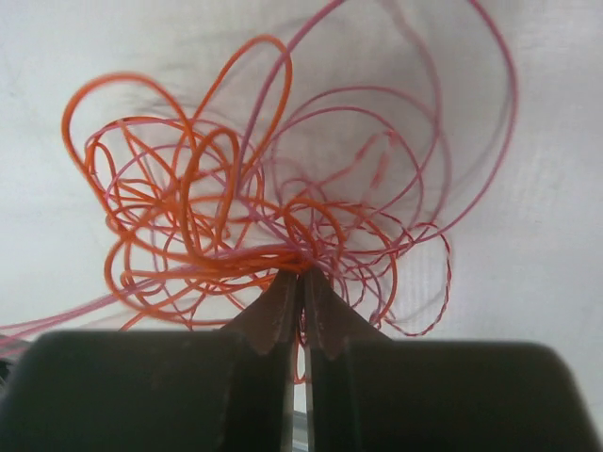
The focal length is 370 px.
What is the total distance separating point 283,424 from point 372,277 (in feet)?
0.418

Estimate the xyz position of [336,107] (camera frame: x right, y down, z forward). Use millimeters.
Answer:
(13, -50, 154)

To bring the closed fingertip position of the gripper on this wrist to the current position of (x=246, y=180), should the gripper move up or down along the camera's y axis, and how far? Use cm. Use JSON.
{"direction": "up", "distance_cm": 4.0}

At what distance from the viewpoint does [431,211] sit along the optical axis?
6.47 inches

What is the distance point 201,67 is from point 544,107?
0.454 feet

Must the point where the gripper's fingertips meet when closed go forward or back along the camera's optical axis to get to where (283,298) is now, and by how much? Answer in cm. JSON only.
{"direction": "back", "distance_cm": 4.5}

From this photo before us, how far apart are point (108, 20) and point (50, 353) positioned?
0.180 m

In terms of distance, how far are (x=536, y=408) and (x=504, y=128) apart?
0.134 m

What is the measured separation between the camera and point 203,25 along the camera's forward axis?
15.4 cm

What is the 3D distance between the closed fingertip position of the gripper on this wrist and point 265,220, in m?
0.050

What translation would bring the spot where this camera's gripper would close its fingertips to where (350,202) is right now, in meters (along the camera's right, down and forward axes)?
(0.022, -0.029, 0.024)

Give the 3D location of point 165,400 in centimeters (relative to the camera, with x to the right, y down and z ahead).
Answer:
(-1.2, 1.5, 3.1)

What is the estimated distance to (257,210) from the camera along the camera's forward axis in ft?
0.620

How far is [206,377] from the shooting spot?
0.106 ft

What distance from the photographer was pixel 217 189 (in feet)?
0.627

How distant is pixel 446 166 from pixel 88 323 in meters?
0.292

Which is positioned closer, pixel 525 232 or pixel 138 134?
pixel 525 232

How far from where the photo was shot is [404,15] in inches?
5.19

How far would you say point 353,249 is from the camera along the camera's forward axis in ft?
0.611

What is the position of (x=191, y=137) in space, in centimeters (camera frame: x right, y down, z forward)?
(-5.6, -4.4, 18.0)

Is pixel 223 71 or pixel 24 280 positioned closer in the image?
pixel 223 71

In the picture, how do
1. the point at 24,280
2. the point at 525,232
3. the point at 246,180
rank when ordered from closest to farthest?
the point at 525,232 → the point at 246,180 → the point at 24,280

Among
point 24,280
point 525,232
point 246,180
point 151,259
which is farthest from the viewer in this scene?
point 24,280

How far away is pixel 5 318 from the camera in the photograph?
0.341 metres

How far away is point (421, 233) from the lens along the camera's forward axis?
17.1 cm

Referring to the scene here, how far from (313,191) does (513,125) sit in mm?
86

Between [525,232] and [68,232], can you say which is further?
[68,232]
